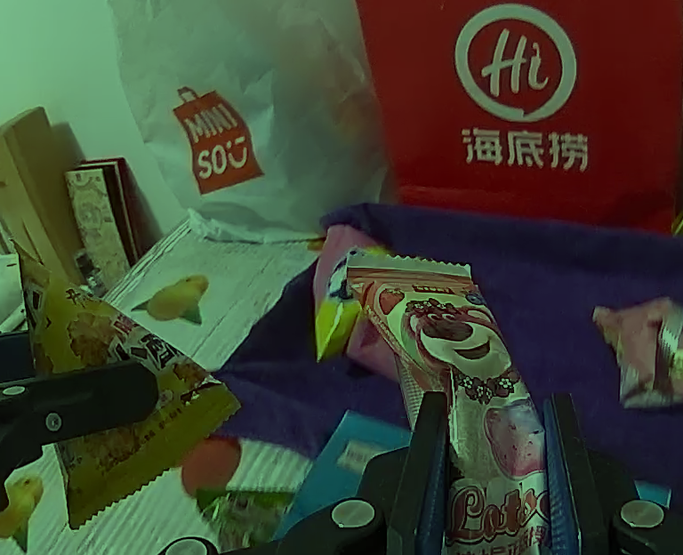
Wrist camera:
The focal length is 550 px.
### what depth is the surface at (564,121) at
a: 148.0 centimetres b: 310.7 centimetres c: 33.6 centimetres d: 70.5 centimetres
c

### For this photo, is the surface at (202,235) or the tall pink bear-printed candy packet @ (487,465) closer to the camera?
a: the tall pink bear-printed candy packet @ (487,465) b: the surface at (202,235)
a

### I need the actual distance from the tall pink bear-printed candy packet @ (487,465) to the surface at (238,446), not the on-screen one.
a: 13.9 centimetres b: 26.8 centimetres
b

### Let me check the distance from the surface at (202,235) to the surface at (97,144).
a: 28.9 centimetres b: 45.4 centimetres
b

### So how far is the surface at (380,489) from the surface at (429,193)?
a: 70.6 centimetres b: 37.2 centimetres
b

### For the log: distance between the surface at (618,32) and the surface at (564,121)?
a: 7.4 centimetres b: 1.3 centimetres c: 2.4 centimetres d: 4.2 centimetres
a

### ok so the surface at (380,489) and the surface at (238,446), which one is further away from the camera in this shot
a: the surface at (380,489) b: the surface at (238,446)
b

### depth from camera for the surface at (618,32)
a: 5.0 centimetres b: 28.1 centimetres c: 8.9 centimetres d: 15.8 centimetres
b

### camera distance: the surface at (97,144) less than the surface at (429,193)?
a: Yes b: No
b

